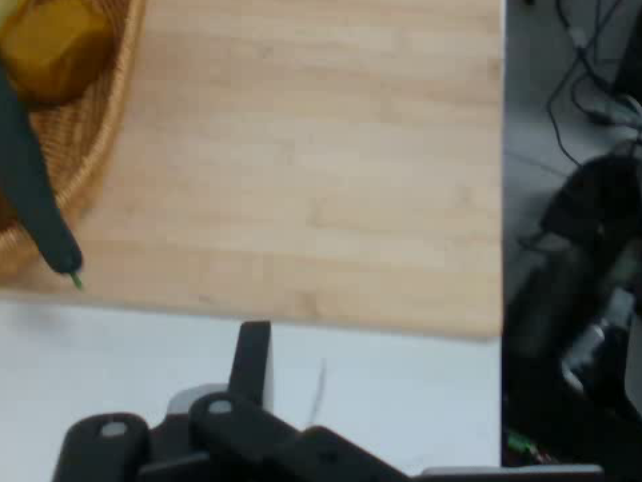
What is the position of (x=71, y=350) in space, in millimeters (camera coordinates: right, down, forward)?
(-167, 73, 541)

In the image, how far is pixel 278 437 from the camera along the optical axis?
0.126 meters

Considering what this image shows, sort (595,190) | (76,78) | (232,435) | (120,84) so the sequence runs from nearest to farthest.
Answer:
(232,435) < (120,84) < (76,78) < (595,190)

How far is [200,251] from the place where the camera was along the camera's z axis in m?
0.576

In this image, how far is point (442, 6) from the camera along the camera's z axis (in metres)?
0.687

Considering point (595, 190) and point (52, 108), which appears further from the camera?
point (595, 190)

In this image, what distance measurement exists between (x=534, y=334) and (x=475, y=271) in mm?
738

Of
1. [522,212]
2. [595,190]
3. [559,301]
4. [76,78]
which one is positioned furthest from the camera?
[522,212]

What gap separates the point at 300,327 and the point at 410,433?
0.333ft

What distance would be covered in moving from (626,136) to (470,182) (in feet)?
3.830

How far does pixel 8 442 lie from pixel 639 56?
1.527 metres

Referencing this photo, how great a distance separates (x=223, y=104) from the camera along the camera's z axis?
0.636 meters

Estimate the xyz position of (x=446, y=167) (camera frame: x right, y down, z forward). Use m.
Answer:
(0.095, -0.056, 0.614)

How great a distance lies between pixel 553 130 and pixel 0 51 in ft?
4.211

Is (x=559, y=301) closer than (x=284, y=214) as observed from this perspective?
No

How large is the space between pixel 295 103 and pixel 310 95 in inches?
0.55

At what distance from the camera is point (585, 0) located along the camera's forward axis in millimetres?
1797

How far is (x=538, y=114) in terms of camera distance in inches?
65.88

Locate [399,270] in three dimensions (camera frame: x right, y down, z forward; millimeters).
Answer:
(56, 21, 574)

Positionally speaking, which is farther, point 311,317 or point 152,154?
point 152,154

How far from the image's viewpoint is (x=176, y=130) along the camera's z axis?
24.56 inches

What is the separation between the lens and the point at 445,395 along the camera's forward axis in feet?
1.750

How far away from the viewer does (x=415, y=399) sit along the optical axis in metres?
0.531
